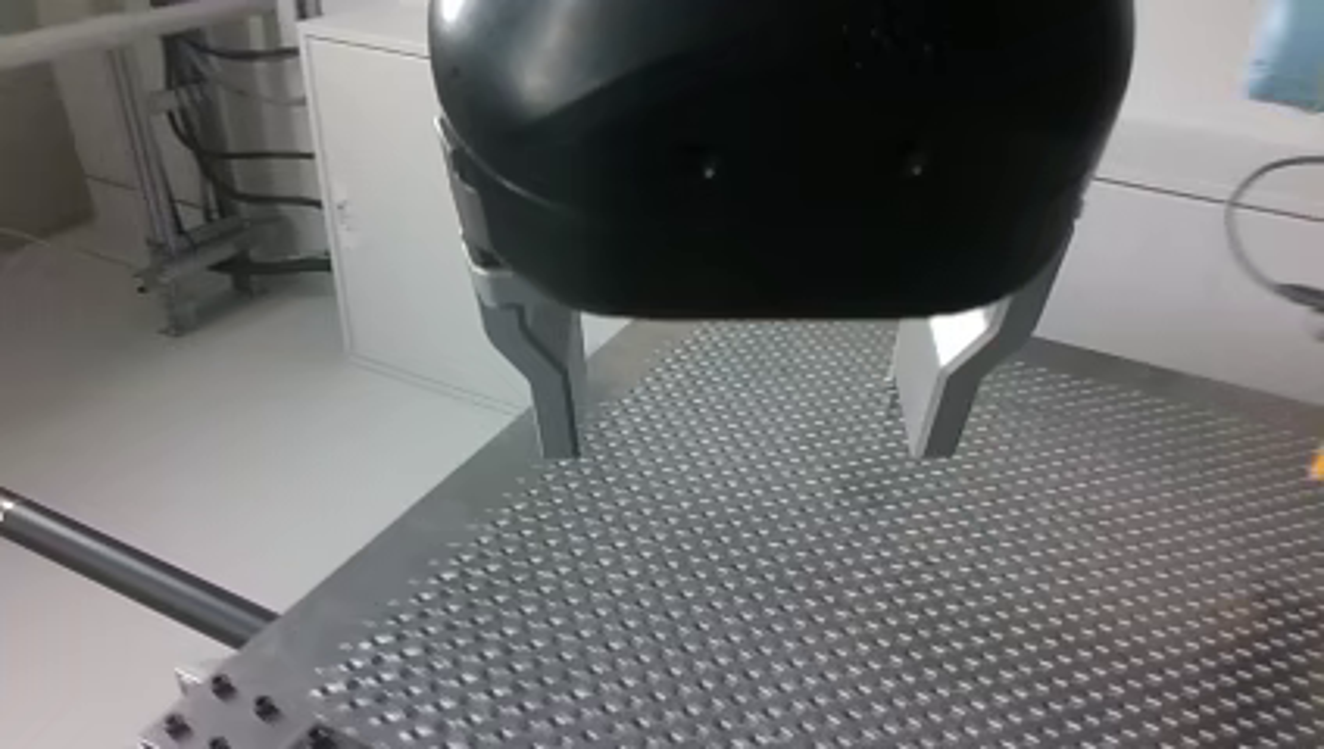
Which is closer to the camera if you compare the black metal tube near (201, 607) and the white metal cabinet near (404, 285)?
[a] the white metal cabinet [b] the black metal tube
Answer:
[b] the black metal tube
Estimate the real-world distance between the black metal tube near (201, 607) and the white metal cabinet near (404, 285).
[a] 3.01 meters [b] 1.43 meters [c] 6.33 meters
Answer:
[b] 1.43 meters
